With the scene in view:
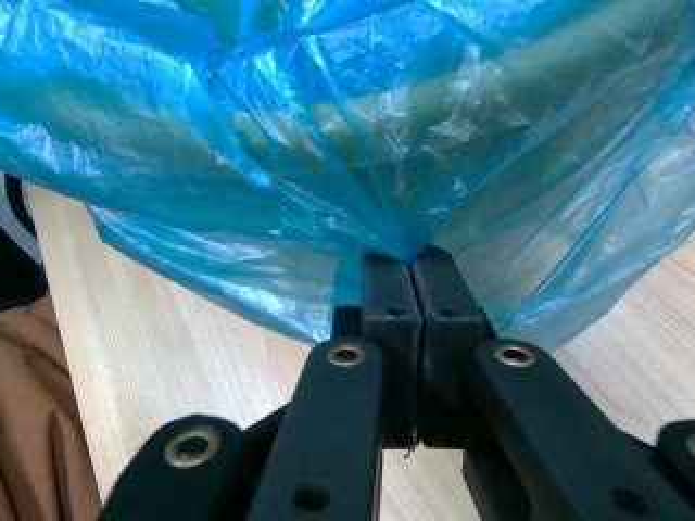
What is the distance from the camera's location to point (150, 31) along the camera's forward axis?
91 mm

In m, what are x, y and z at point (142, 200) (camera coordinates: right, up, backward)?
(-0.047, 0.014, -0.108)

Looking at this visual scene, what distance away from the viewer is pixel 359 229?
0.10 m

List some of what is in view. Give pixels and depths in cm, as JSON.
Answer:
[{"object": "bag", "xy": [331, 131], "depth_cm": 8.2}]

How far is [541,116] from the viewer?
0.08 meters

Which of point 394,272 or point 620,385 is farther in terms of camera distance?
point 620,385

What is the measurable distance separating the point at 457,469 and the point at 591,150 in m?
0.18

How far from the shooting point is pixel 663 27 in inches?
3.25

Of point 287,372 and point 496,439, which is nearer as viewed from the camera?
point 496,439

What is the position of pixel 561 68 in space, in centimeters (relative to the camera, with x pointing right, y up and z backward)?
(3.7, 3.3, -8.0)

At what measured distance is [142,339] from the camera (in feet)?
0.99

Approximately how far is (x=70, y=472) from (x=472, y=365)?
295mm

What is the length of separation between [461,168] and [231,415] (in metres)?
0.22

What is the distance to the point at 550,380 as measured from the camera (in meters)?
0.07

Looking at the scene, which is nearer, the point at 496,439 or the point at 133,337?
the point at 496,439

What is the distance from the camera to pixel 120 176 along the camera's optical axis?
0.10m

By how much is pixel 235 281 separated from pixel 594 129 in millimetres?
96

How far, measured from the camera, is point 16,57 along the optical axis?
9.5 centimetres
